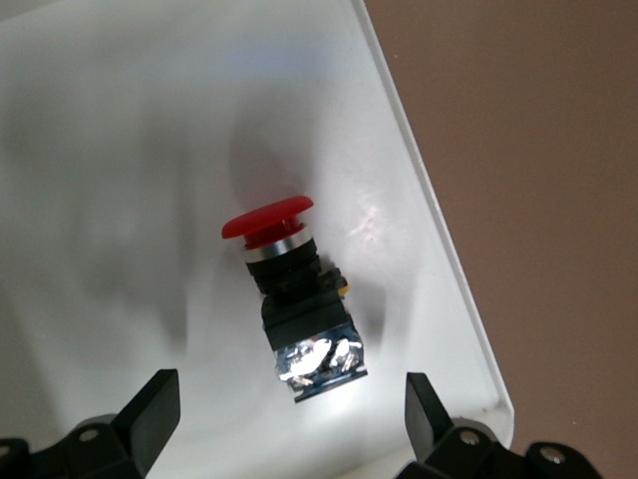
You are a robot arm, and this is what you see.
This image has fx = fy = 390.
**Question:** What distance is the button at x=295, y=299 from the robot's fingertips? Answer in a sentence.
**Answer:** The button at x=295, y=299 is located 37 millimetres from the end effector's fingertips.

